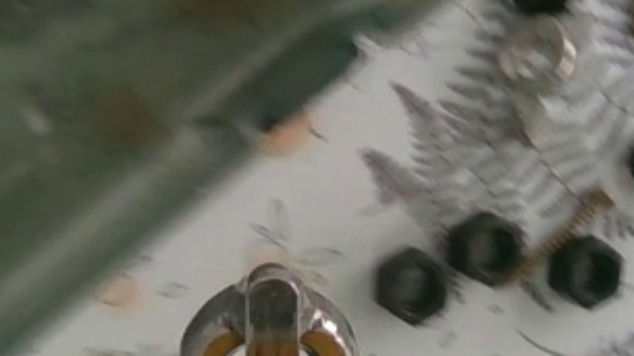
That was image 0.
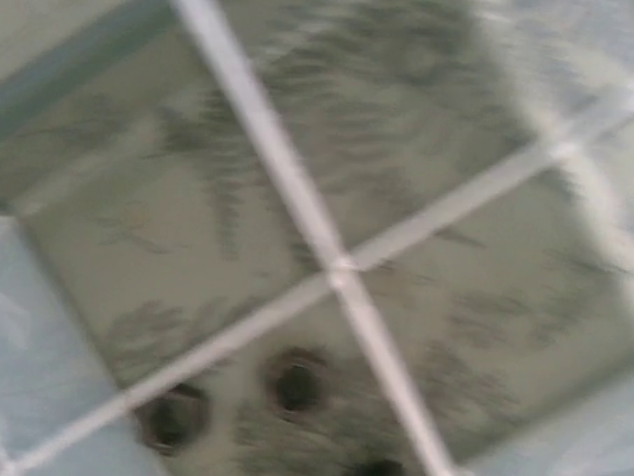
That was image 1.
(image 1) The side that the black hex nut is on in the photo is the left.
